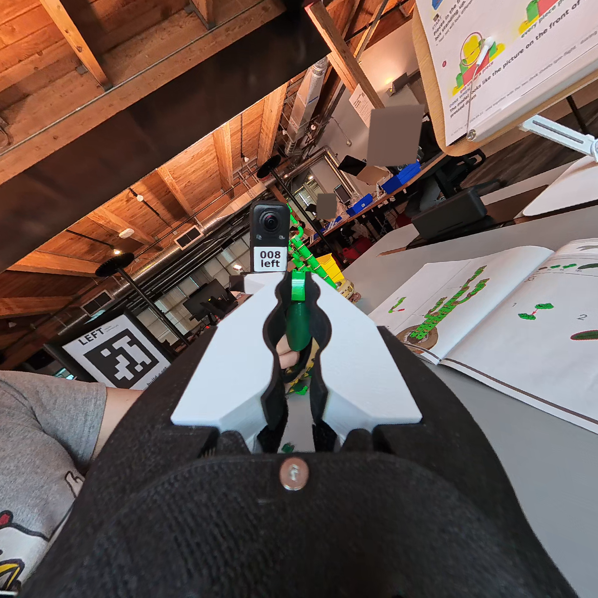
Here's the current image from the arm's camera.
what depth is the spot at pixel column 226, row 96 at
273.9 cm.
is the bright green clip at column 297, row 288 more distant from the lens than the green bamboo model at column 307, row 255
No.
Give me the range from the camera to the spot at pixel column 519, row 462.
14.1 cm.
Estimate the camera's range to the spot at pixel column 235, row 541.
4.2 cm.
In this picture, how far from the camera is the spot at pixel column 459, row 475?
5.3 cm.
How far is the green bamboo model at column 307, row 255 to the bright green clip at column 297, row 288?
37.3 cm.
